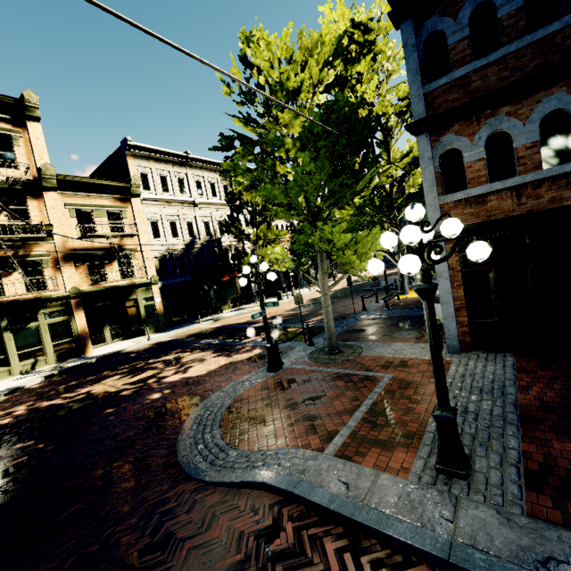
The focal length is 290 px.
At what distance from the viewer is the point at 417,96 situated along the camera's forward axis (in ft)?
24.0

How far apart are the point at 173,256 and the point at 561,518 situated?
24.1 m

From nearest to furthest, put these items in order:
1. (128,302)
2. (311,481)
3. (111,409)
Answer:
(311,481)
(111,409)
(128,302)

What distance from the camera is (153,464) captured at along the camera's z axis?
18.6ft

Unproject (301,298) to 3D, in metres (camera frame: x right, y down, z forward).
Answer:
(0.61, 0.51, 11.20)

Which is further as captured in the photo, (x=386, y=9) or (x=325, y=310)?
(x=386, y=9)

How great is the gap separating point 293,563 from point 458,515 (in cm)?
198

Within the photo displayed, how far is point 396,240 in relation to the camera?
12.9ft

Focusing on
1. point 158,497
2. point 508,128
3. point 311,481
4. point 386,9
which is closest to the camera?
point 311,481

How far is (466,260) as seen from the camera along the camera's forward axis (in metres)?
7.58

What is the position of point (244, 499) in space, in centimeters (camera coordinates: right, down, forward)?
(-63, 324, 432)

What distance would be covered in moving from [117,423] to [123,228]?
641 inches

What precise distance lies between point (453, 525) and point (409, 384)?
3610mm

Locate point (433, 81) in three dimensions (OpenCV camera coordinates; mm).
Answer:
(3796, -5241, 7340)

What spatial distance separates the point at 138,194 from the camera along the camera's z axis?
2080 centimetres

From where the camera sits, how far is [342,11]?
1316 cm

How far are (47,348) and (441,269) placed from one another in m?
20.0

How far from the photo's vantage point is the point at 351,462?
447 cm

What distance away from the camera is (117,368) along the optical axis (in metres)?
13.5

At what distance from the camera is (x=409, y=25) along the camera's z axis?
717cm

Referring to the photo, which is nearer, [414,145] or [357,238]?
[357,238]

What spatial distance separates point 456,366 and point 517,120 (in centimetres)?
579

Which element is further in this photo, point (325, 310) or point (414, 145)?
point (414, 145)
